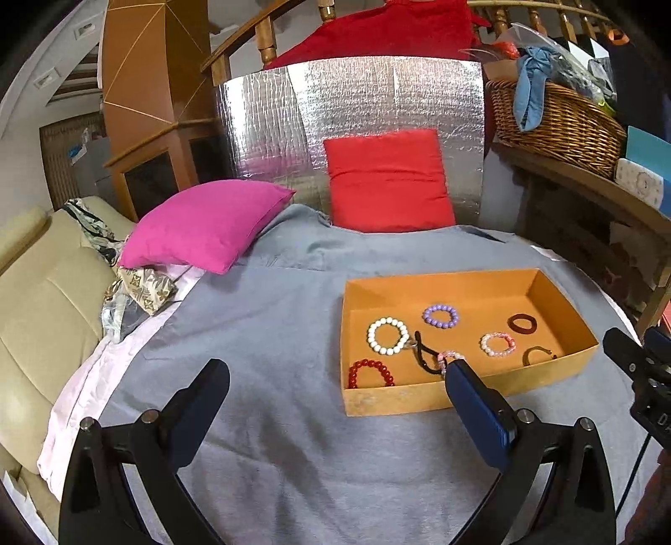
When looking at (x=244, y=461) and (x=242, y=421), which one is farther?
(x=242, y=421)

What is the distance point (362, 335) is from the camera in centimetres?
38.2

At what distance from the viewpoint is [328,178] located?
3.047ft

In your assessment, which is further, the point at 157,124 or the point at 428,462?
the point at 157,124

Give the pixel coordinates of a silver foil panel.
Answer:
(357, 105)

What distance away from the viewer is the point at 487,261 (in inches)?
20.29

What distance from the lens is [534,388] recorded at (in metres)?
0.250

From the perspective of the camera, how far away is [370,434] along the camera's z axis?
0.843 feet

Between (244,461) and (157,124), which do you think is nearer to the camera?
(244,461)

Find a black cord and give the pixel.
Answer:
(424, 356)

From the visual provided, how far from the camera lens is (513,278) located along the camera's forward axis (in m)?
0.380

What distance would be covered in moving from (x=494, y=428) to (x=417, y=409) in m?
0.229

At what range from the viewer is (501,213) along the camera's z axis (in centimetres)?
93.1

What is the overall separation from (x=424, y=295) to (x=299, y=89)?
82.9 centimetres

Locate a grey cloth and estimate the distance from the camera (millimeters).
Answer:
(273, 336), 409 millimeters

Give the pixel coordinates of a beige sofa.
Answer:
[38,302]

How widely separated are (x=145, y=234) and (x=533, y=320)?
814 mm

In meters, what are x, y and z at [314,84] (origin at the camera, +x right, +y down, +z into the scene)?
(-0.073, -0.718, 0.700)

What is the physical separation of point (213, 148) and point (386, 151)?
26.19 inches

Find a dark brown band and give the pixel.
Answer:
(522,324)

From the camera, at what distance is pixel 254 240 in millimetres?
595

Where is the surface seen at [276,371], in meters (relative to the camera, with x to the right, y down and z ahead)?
(-0.085, 0.120, 0.350)

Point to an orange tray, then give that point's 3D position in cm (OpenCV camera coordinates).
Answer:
[420, 398], at (9.1, 11.9, 24.9)
